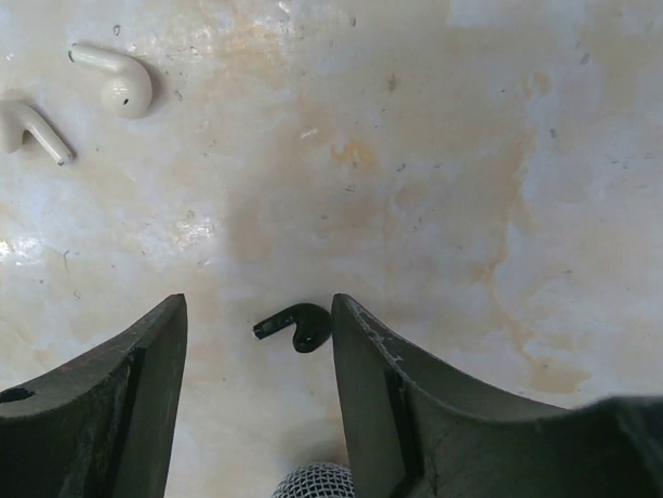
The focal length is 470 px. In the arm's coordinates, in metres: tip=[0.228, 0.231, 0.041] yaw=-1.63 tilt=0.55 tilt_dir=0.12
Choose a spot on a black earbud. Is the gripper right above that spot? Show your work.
Black earbud: at (304, 314)
Going straight down, the gripper lands at: (269, 272)
Gap right in the picture ≈ 0.014 m
Gap up in the picture ≈ -0.015 m
Picture right, in the arm's axes = (cos(yaw), sin(yaw)) = (cos(-1.63), sin(-1.63)) = (-0.059, -0.998)
Picture up, in the arm's axes = (-sin(yaw), cos(yaw)) = (0.998, -0.059)
Move = gap right × picture right + gap up × picture up = 0.014 × (-0.059, -0.998) + (-0.015) × (0.998, -0.059) = (-0.016, -0.013) m
New position = tip + move = (0.228, 0.231) + (-0.016, -0.013) = (0.212, 0.218) m
Length of the move = √((-0.016)² + (-0.013)²) = 0.021 m
Lined up (within 0.02 m)? 0.021 ≥ 0.02, so no
